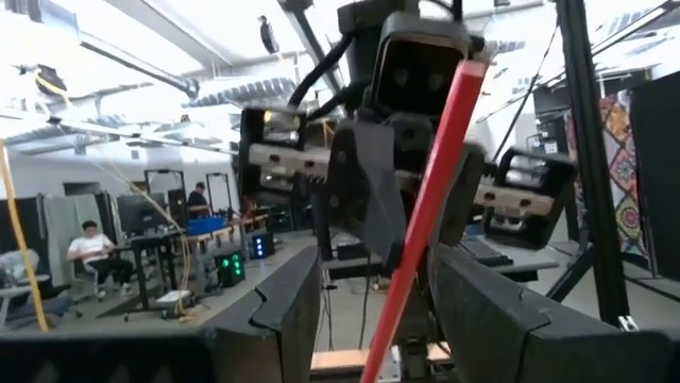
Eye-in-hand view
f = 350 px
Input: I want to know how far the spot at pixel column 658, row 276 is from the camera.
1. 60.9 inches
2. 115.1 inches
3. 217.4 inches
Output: 2.
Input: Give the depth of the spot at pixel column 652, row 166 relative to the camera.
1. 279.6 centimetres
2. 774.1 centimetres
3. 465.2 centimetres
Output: 1.
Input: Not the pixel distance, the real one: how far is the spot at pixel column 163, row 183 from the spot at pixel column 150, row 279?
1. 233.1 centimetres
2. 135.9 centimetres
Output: 2.
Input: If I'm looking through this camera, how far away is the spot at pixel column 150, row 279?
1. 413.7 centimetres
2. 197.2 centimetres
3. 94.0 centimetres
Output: 1.
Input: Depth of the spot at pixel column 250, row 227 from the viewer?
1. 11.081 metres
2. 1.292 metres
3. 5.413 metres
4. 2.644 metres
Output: 3.
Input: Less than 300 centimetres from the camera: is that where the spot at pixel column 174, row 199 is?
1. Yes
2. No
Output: 2.
